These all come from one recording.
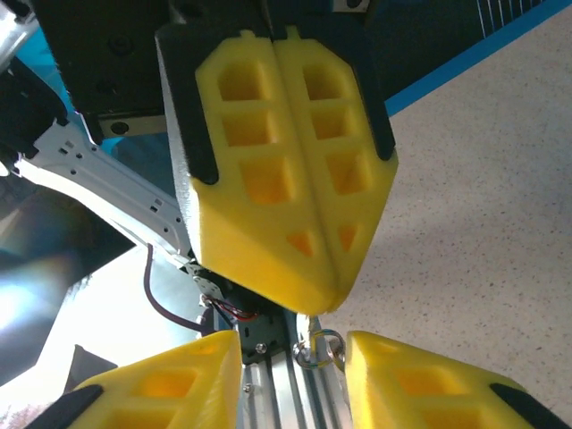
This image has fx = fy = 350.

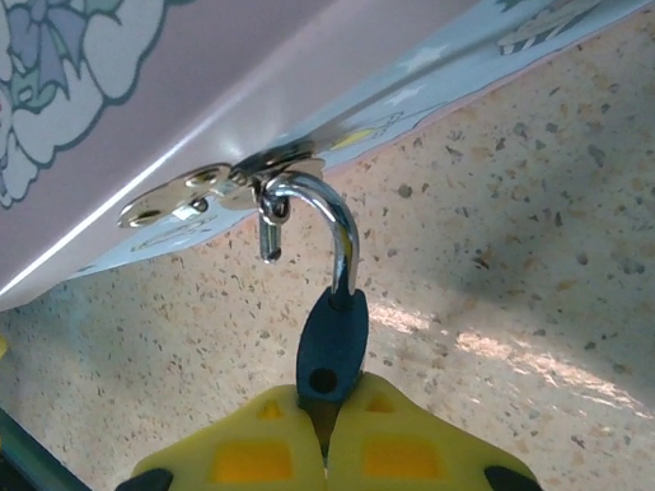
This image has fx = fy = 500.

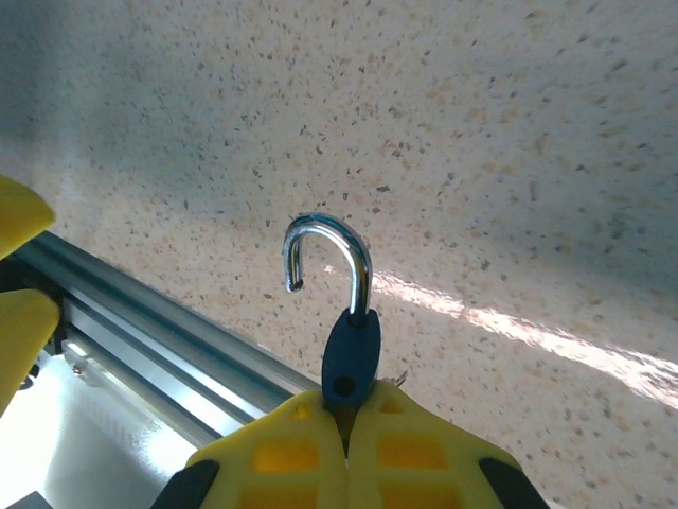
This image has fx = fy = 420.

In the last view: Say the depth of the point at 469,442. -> Approximately 6.7cm
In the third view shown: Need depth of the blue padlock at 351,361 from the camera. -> Approximately 8.5cm
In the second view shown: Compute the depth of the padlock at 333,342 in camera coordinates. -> Approximately 8.7cm
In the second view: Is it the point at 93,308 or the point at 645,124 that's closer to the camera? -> The point at 645,124
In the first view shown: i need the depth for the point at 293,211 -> Approximately 7.3cm
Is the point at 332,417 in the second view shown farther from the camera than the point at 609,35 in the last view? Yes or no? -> No
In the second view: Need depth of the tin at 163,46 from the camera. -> Approximately 5.2cm
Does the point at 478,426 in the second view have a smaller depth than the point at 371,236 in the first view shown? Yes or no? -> No
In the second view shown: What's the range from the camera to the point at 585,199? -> Approximately 9.9cm
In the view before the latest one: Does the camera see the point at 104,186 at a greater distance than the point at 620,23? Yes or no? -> No
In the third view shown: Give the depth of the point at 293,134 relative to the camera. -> Approximately 18.1cm
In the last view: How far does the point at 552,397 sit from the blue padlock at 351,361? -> Approximately 9.7cm
